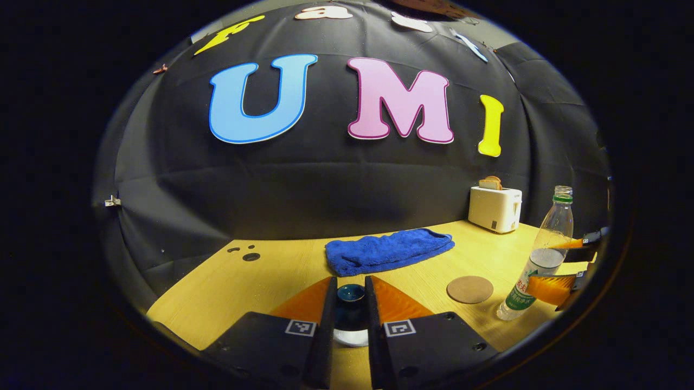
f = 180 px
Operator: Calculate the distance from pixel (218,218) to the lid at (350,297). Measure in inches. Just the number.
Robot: 22.1
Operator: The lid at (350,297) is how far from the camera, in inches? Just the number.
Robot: 4.4
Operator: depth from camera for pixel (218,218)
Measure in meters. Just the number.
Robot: 0.464
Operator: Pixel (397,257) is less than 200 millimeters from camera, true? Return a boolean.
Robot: False
